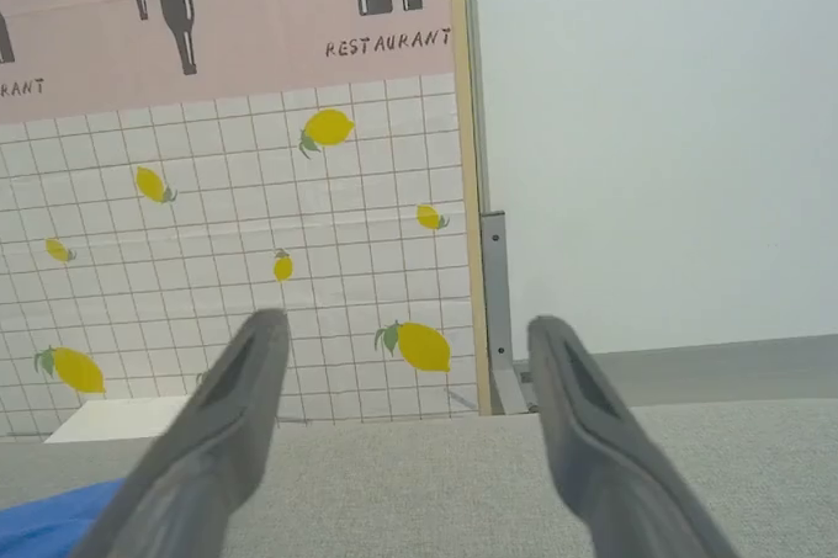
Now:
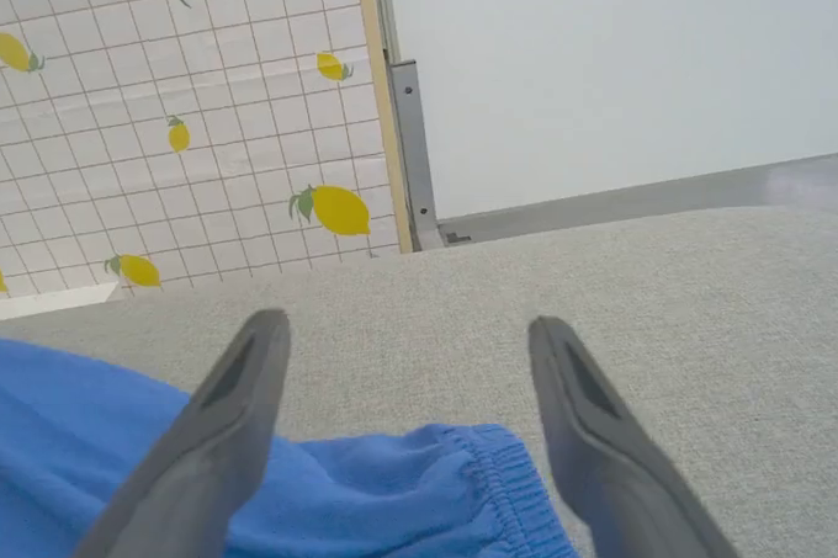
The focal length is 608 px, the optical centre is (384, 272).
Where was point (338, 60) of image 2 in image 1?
[436, 212]
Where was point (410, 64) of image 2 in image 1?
[499, 215]
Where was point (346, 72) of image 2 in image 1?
[442, 222]
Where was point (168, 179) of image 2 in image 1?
[267, 304]
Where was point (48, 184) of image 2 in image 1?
[160, 299]
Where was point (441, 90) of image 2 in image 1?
[527, 239]
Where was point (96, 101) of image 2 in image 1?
[215, 231]
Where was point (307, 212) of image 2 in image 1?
[391, 345]
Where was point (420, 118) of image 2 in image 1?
[505, 264]
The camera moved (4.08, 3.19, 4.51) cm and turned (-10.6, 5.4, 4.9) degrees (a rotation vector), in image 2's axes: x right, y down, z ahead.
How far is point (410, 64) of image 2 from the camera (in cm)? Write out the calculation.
Match in image 1: (499, 215)
Lens distortion: small
Corrected for the turn = (499, 215) rotated by (10.6, -5.4, -4.9) degrees = (433, 92)
Parallax in y = 92 − 64 = 28 px
Pixels from centre = 92 − 272 = -180 px
Depth = (focal length × move down − pixels from centre × move ahead) / parallax = (608 × 3.19 − (-180) × 4.51) / 28 = (1939.52 − (-811.8)) / 28 = 2751.32 / 28 = 98.3 cm
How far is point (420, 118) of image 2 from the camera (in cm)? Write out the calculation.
Match in image 1: (505, 264)
Lens distortion: small
Corrected for the turn = (505, 264) rotated by (10.6, -5.4, -4.9) degrees = (442, 143)
Parallax in y = 143 − 118 = 25 px
Pixels from centre = 143 − 272 = -129 px
Depth = (focal length × move down − pixels from centre × move ahead) / parallax = (608 × 3.19 − (-129) × 4.51) / 25 = (1939.52 − (-581.79)) / 25 = 2521.31 / 25 = 100.9 cm
